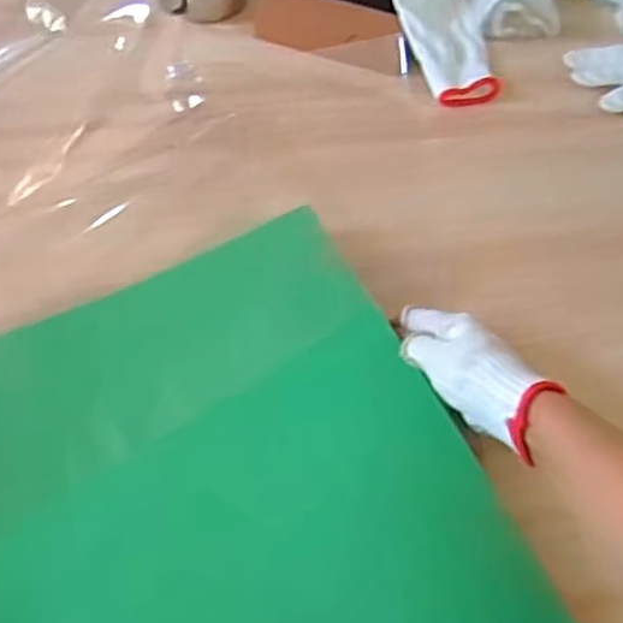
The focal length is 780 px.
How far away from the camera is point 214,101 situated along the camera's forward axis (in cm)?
85.4

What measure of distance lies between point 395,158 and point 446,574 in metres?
0.370

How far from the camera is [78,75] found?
0.778 metres

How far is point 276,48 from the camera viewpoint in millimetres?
832

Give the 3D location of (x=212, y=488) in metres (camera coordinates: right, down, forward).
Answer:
(-0.067, 0.120, 0.557)

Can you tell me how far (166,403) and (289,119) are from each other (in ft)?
1.288

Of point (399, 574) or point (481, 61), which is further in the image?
point (481, 61)

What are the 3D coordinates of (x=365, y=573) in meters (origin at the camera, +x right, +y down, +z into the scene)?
(0.036, 0.170, 0.532)

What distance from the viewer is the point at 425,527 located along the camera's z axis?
0.533m

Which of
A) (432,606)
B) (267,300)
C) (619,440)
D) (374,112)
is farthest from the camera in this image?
(374,112)

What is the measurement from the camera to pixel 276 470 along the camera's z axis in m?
0.559

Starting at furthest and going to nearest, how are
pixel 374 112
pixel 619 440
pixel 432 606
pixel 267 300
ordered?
pixel 374 112 > pixel 267 300 > pixel 432 606 > pixel 619 440

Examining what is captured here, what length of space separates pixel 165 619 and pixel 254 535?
0.074m

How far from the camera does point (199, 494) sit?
55.5 centimetres

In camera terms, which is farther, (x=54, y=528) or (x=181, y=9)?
(x=181, y=9)

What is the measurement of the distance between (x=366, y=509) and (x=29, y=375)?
0.821 ft

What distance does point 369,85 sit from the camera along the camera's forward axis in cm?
80.5

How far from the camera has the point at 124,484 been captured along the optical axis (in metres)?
0.551

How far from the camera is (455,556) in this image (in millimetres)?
525

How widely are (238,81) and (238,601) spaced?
1.772ft

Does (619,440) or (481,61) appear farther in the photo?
(481,61)

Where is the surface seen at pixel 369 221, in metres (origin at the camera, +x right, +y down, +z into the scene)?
(0.055, -0.084, 0.726)

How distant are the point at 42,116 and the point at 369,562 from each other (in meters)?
0.508
